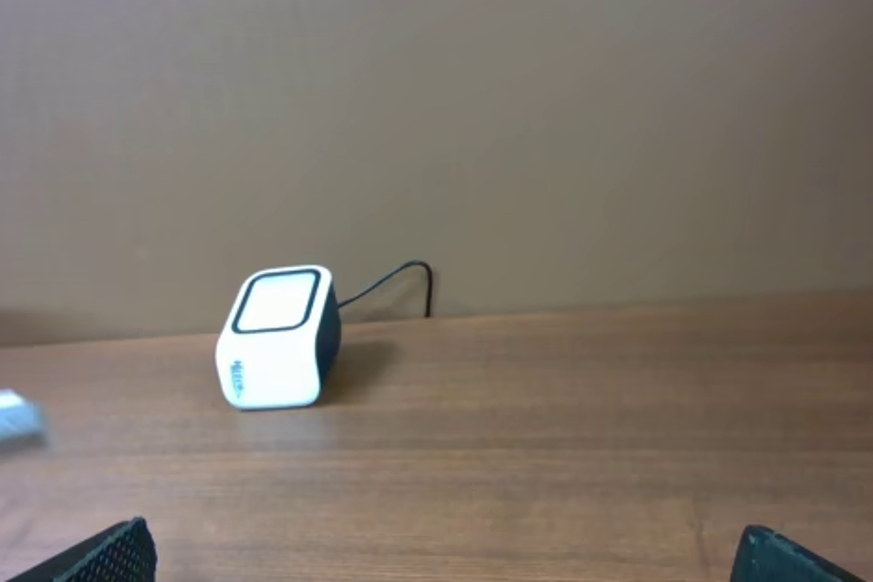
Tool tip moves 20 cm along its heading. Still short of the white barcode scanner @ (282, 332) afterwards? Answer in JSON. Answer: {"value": true}
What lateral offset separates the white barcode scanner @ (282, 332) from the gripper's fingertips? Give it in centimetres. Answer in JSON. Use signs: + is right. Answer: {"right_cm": -13.8}
